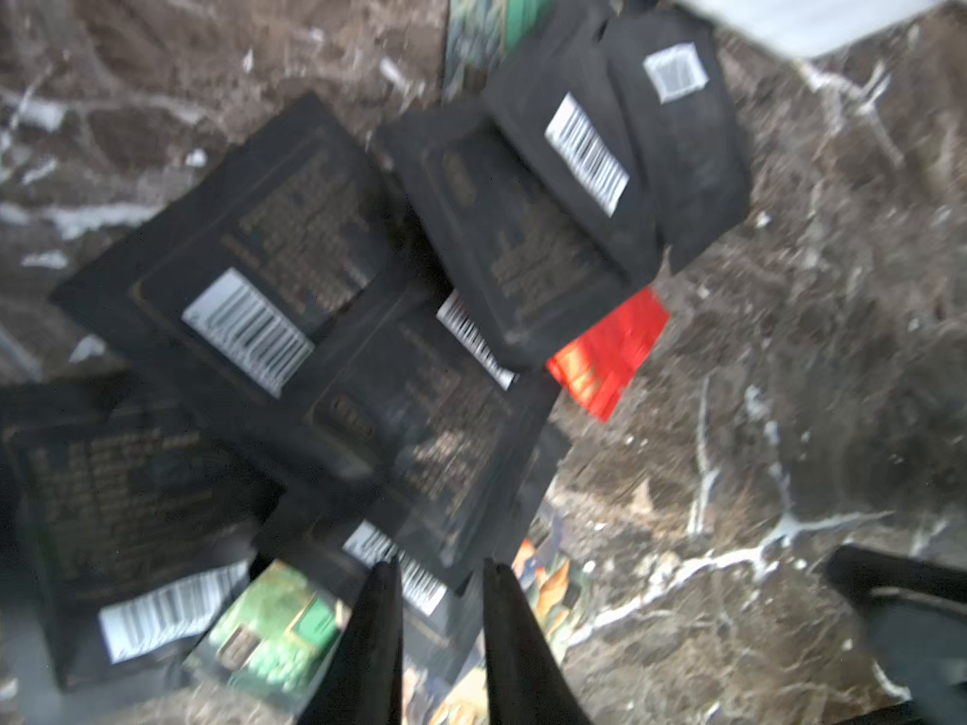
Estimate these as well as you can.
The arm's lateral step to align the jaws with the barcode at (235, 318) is 2.2 inches left.
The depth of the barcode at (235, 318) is 4.1 inches.
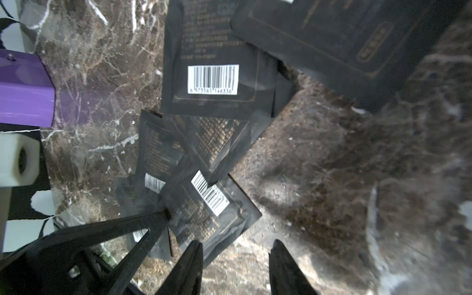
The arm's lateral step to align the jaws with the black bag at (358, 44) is 2.0 inches right.
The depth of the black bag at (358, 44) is 2.7 inches.
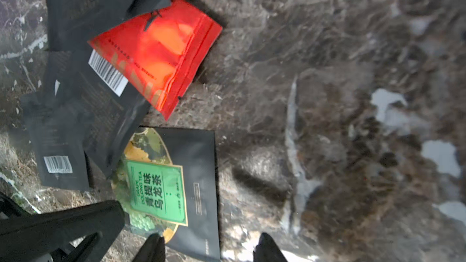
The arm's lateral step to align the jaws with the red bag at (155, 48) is 1.1 inches left.
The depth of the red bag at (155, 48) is 4.5 inches.
